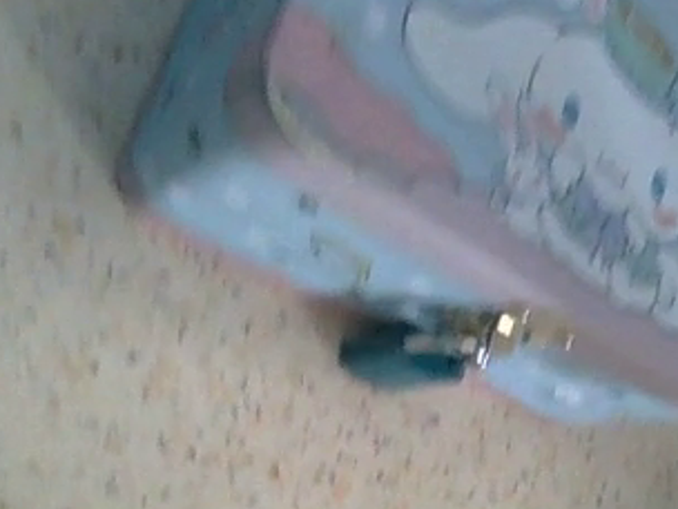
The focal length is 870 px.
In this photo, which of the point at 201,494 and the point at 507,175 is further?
the point at 201,494

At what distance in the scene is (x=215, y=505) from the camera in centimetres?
21.4

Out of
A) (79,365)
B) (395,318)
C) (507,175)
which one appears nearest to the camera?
(507,175)

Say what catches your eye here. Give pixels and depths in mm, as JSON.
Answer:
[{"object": "padlock", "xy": [411, 351], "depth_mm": 221}, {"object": "pale blue tin", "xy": [487, 106], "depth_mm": 183}]

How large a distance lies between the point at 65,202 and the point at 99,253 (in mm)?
13

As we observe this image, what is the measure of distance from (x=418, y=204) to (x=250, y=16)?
4.8 cm

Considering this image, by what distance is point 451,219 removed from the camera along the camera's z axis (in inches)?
6.76

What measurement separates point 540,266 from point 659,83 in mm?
72

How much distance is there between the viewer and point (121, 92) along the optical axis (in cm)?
22.1

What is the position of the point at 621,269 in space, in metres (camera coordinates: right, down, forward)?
(0.067, 0.003, 0.200)

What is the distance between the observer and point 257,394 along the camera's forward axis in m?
0.226

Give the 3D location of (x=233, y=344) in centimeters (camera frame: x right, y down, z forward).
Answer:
(-2.6, 2.3, 22.5)

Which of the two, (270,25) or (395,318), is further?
(395,318)

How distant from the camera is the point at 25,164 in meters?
0.206

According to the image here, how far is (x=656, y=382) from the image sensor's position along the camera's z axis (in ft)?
0.693

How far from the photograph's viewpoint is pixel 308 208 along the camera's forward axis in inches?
7.07

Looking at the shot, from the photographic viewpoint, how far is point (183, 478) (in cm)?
21.2

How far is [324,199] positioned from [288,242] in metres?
0.031
